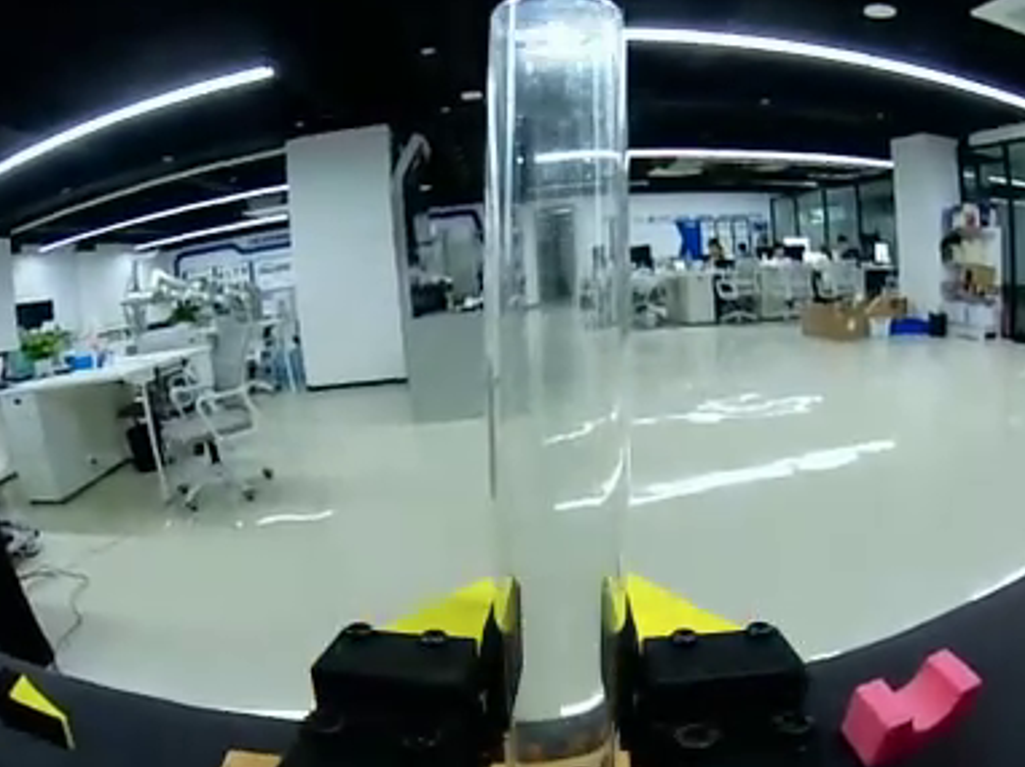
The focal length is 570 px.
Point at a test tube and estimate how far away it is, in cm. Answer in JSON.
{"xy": [554, 60], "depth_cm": 8.2}
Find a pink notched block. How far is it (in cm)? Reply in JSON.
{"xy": [889, 717], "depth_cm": 23.8}
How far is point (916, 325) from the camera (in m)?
5.274
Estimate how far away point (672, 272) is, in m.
5.506
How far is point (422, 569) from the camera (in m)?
1.965
